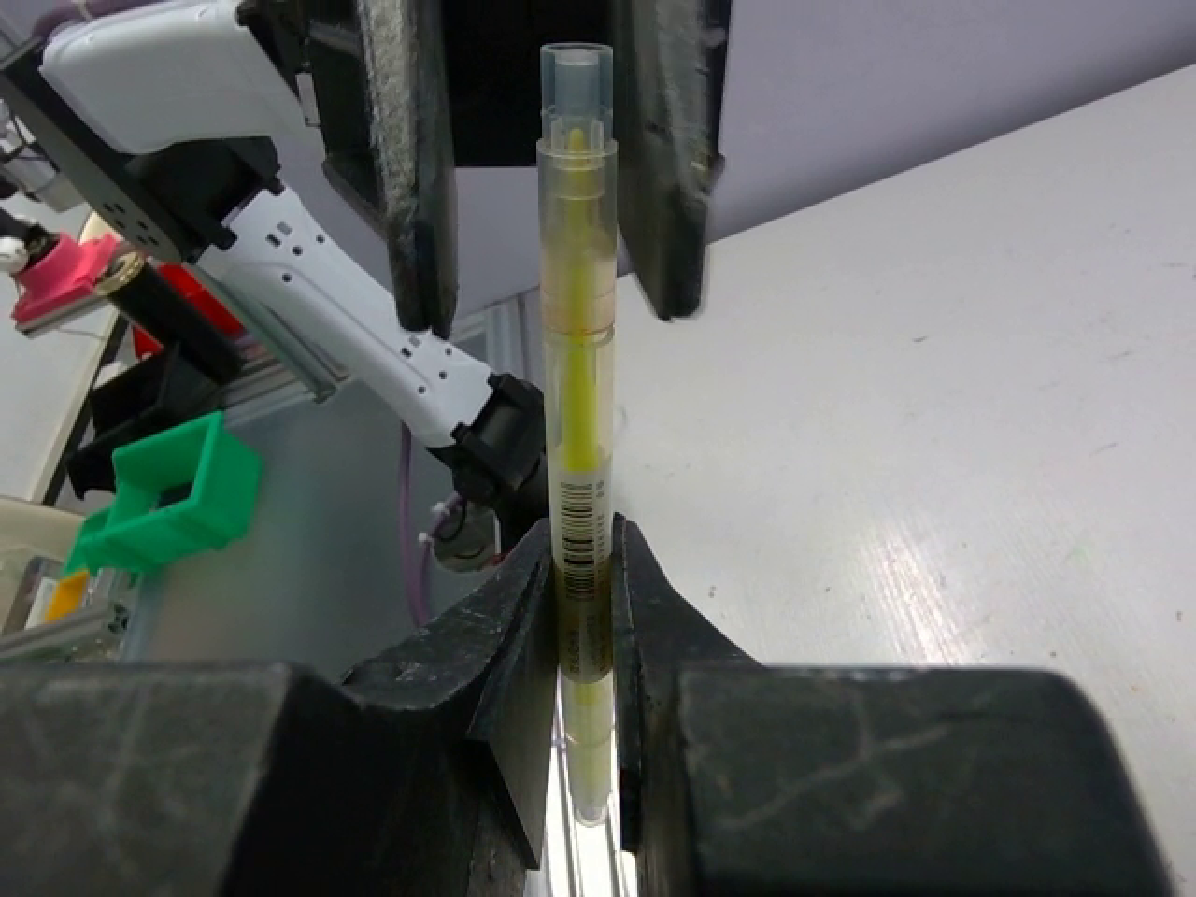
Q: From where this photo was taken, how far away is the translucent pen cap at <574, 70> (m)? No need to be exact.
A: ~0.08 meters
